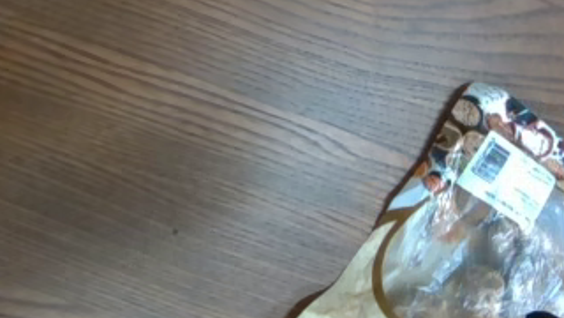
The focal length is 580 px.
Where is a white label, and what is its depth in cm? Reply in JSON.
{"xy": [506, 179], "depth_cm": 34.8}
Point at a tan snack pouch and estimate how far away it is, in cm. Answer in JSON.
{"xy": [519, 230], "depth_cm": 34.4}
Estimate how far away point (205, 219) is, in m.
0.374
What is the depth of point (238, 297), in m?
0.378
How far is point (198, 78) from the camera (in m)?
0.369
